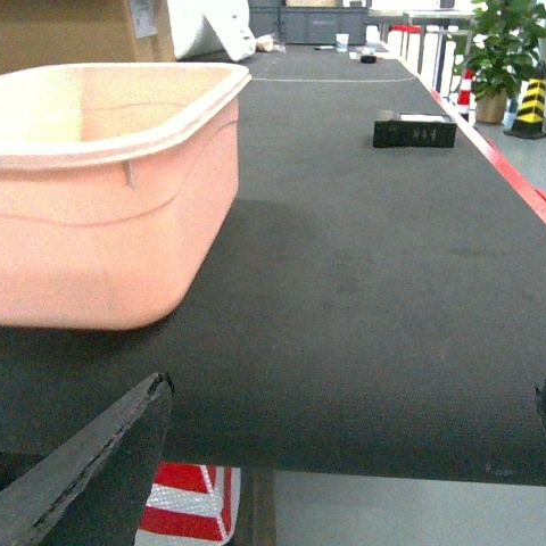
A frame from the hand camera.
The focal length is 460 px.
**Current distance from fingertips to the box?**
21.8 cm

